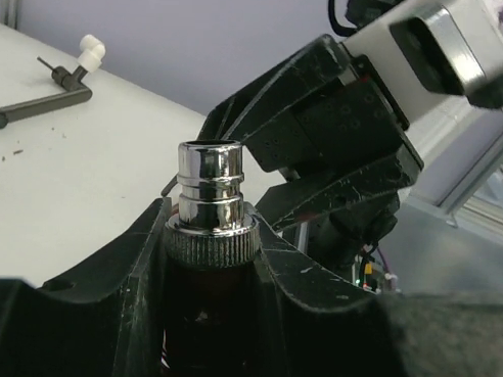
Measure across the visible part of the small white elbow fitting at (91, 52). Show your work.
Actual span ≈ 6.2 cm
Endpoints: (89, 72), (93, 37)
Apparent span = √((93 - 89)² + (72 - 37)²) = 35 px
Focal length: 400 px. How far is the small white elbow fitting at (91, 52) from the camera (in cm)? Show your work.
Distance from the camera = focal length · actual span / apparent span = 400 · 6.2 / 35 = 70.9 cm
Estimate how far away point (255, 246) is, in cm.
10.2
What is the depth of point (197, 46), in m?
0.808
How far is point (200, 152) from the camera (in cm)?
10.8
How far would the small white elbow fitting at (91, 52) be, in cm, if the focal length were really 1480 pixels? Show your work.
Distance from the camera = focal length · actual span / apparent span = 1480 · 6.2 / 35 = 262.2 cm
